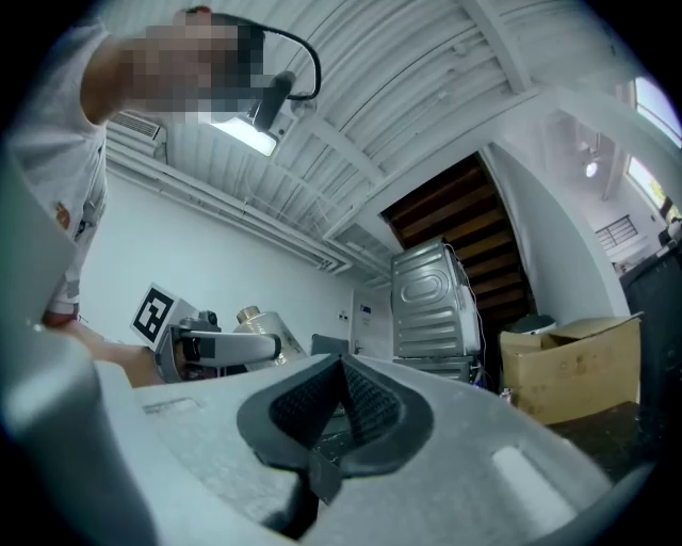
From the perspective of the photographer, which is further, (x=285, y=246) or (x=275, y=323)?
(x=285, y=246)

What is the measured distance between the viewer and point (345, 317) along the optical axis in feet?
9.240

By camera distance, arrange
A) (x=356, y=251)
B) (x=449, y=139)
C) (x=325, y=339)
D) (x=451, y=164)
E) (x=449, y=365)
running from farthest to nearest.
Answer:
(x=356, y=251) → (x=325, y=339) → (x=451, y=164) → (x=449, y=139) → (x=449, y=365)

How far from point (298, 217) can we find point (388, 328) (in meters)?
2.919

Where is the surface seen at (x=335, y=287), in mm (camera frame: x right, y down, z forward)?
(-142, 271, 2906)

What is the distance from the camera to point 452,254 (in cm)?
111.9

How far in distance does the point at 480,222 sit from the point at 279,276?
2.676 m

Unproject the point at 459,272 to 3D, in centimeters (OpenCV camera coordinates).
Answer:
(93.4, 0.0, 112.6)

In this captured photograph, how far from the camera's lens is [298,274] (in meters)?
2.513

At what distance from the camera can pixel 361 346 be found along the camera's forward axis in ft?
9.163

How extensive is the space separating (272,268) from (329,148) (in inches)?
68.11

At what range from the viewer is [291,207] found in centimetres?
215.6

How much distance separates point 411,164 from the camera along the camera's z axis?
1273 millimetres

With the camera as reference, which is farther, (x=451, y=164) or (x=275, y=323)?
(x=451, y=164)

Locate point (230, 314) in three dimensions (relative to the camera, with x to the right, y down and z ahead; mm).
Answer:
(-1365, 506, 1698)

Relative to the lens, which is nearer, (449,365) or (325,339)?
(449,365)

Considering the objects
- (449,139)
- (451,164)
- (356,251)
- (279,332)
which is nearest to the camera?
(279,332)

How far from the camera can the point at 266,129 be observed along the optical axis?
103.1 cm

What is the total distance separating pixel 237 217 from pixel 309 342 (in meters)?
2.067

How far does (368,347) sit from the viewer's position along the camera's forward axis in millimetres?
2878

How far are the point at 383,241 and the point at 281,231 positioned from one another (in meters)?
1.445

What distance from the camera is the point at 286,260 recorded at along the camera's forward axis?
8.050 feet

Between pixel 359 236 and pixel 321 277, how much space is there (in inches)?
38.04
